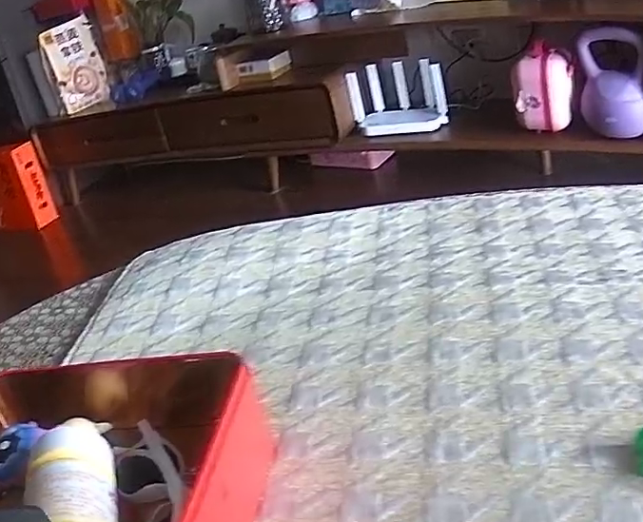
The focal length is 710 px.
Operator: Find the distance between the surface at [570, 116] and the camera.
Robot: 1.70 meters
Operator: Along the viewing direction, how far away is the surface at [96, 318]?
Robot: 0.58 meters
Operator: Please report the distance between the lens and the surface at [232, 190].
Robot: 2.22 meters
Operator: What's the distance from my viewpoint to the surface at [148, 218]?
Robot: 2.19 meters
